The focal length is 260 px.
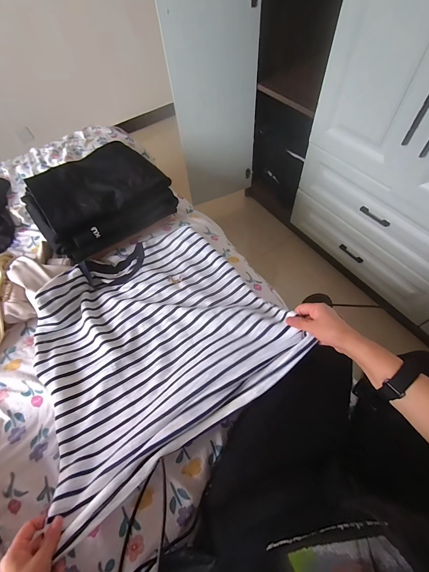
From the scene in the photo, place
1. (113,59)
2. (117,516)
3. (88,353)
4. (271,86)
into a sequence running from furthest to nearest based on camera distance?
(113,59), (271,86), (88,353), (117,516)

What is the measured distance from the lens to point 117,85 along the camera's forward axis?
1.933 m

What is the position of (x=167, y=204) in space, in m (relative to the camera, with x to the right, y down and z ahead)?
(-0.126, -0.219, 0.694)

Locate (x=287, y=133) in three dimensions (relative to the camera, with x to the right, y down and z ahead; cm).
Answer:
(32.8, -68.2, 115.6)

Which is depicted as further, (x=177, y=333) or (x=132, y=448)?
(x=177, y=333)

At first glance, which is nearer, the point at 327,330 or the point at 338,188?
the point at 327,330

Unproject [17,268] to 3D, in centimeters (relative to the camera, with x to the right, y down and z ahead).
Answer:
(-45.0, -4.1, 58.9)

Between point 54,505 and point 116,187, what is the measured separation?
625 mm

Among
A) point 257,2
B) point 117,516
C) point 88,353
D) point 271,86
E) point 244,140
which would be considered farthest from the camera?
point 244,140

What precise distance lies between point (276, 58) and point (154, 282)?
3.396ft

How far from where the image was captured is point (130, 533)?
1.392 feet

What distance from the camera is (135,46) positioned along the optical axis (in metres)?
1.762

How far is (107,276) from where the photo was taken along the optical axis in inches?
25.92

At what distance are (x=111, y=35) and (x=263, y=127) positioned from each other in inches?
55.23

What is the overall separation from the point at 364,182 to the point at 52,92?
7.334 feet

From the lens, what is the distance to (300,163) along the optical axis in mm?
1204

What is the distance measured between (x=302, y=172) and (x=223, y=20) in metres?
0.599

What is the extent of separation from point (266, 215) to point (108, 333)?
1.219 metres

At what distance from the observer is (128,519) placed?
43.3cm

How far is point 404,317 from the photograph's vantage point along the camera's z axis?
1.084 metres

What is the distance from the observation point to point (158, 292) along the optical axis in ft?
2.060

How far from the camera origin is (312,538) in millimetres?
211
